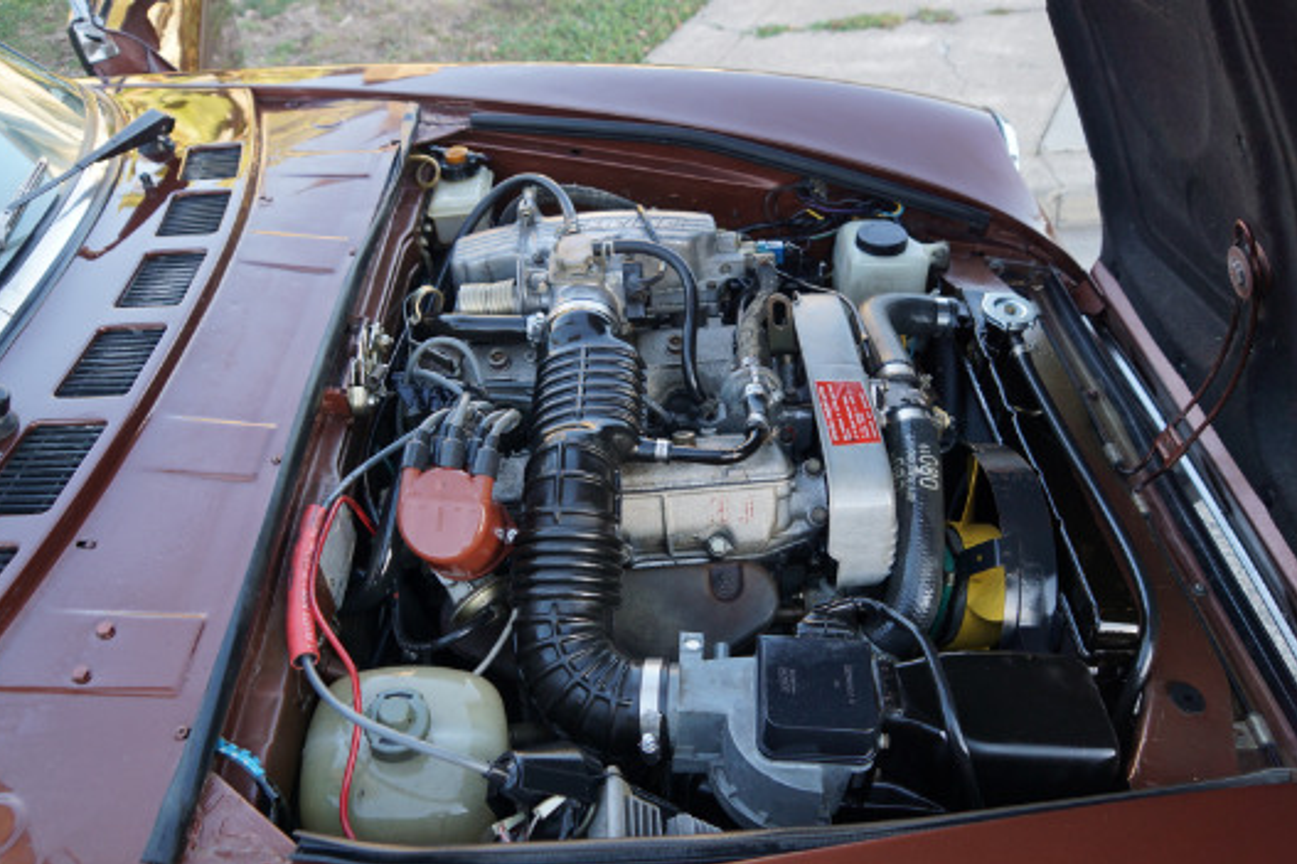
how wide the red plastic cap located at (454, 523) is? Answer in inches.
~3.7 inches
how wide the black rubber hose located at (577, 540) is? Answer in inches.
~3.7 inches
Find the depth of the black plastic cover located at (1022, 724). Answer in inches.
~40.3 inches
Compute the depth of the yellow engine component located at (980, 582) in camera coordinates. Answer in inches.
~47.2 inches
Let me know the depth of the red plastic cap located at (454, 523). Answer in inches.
~42.7 inches
